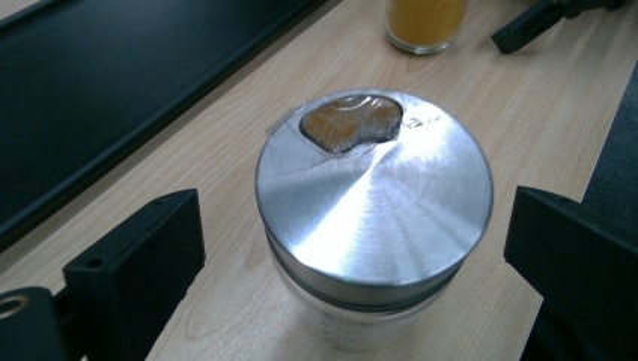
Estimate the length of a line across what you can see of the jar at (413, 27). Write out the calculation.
Actual size ≈ 4.2 cm
Edges: (385, 27), (458, 27)
Apparent size = 458 − 385 = 73 px
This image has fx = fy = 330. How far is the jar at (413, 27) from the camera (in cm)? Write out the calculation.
Depth = focal length × actual size / apparent size = 330 × 4.2 / 73 = 19.0 cm
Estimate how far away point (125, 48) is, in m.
0.217
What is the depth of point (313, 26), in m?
0.231
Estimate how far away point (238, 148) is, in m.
0.179
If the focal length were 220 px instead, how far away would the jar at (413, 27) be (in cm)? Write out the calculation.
Depth = focal length × actual size / apparent size = 220 × 4.2 / 73 = 12.7 cm
